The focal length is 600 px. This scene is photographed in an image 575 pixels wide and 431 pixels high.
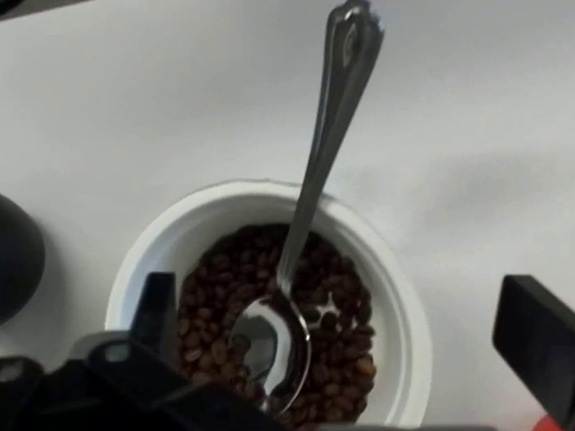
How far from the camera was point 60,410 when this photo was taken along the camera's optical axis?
105 millimetres

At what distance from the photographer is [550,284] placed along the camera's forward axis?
0.30 metres

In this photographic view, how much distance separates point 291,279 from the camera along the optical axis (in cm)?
29.2

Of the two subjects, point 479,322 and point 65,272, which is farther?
point 65,272

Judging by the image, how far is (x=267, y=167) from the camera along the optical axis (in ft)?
1.08

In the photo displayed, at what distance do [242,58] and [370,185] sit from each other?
3.92 inches

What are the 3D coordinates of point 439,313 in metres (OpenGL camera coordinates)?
(0.075, -0.049, -0.310)

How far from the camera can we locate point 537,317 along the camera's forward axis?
14.7cm

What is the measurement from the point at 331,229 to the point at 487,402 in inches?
4.60

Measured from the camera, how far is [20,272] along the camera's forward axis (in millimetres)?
331

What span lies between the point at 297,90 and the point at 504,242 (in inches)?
5.08

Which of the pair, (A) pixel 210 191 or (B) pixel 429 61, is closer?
(A) pixel 210 191

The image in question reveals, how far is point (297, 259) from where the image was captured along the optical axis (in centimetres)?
28.8

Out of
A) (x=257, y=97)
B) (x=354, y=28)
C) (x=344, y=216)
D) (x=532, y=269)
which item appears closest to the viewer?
(x=354, y=28)

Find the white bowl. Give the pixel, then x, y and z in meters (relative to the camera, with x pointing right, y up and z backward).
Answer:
(398, 322), at (0.048, -0.048, -0.273)

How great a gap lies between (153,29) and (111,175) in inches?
3.50

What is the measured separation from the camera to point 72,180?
361 mm

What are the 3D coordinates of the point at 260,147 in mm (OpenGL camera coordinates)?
(-16, 37, -330)
